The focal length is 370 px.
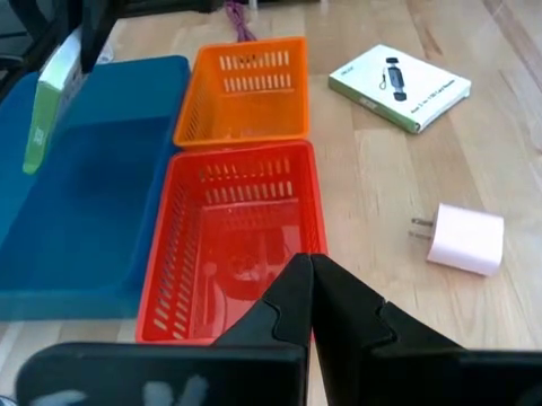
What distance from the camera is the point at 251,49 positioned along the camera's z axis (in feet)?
1.26

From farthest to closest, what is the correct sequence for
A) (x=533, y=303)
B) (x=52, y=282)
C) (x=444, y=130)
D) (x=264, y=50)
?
(x=264, y=50), (x=444, y=130), (x=52, y=282), (x=533, y=303)

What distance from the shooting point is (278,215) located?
0.31m

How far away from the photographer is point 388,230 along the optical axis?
0.942 feet

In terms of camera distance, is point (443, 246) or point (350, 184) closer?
point (443, 246)

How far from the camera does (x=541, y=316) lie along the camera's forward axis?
23.5 cm

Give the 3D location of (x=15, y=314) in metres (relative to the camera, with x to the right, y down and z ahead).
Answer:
(-0.180, 0.078, 0.251)

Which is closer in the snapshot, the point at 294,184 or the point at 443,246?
the point at 443,246

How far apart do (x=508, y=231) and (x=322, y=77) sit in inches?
9.97

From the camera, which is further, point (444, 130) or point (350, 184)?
point (444, 130)

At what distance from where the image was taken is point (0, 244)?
32.0 cm

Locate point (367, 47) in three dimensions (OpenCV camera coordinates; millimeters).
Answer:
(118, -190, 449)

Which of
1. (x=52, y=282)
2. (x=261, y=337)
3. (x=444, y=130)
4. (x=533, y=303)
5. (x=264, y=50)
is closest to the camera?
(x=261, y=337)

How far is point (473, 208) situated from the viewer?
292 mm

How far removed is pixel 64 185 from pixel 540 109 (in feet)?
1.54

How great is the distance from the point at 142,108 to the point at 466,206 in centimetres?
33.4

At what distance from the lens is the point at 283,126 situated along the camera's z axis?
37.7 centimetres

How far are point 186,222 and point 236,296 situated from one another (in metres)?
0.07

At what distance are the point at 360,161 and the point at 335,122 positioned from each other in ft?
0.20

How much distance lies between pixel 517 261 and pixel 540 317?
0.136ft

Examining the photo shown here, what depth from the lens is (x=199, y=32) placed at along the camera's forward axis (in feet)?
1.73

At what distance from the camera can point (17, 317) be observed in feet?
0.86

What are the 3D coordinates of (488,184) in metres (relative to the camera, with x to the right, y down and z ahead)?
(0.180, -0.015, 0.304)
